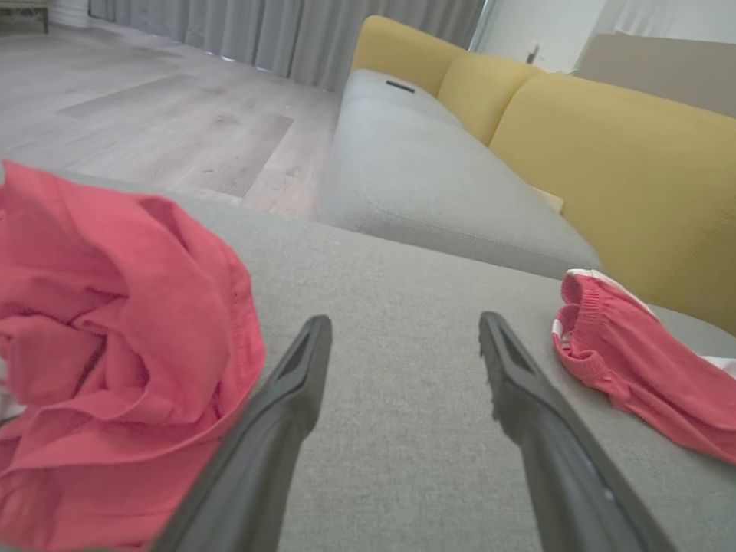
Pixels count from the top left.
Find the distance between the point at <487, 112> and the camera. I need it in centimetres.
About 166.8 centimetres

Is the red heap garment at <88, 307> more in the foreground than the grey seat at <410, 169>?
Yes

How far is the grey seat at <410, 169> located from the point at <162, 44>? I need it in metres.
About 3.172 metres

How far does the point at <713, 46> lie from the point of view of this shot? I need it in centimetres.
About 97.7 centimetres

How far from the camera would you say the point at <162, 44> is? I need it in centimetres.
About 299.3 centimetres

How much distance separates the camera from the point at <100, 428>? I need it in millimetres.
About 141 millimetres

